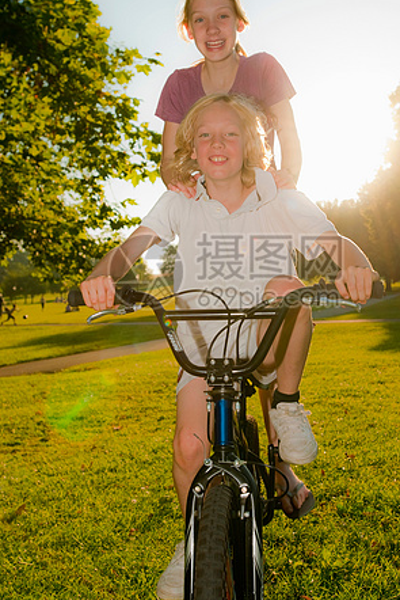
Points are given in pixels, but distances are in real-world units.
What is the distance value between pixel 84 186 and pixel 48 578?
8.97 m

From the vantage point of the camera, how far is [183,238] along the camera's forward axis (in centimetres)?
275

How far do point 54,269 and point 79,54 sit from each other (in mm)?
4823

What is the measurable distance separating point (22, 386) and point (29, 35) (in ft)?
21.8

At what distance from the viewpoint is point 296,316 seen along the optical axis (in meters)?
2.58

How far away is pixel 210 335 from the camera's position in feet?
8.44

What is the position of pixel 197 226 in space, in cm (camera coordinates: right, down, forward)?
(-1, -35, 273)

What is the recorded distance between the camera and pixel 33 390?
11240 mm

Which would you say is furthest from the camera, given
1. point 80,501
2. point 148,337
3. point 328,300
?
point 148,337

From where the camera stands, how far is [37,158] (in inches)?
414

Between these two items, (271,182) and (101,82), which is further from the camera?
(101,82)

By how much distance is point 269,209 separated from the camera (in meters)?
2.75

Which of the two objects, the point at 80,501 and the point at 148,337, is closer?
the point at 80,501

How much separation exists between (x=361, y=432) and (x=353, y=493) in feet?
6.69

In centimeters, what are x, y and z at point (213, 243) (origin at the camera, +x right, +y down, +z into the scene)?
(6, -26, 271)

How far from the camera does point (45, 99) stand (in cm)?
947

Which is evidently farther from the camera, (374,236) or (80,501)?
(374,236)

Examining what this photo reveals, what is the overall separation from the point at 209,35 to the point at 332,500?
130 inches

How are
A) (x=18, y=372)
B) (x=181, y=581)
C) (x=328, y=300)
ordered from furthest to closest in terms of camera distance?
1. (x=18, y=372)
2. (x=181, y=581)
3. (x=328, y=300)

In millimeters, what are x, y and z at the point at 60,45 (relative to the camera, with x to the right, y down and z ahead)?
(-2048, -3734, 8472)

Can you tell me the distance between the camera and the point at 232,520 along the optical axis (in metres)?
2.13

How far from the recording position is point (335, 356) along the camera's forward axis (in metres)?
13.4

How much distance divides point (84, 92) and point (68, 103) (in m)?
0.33
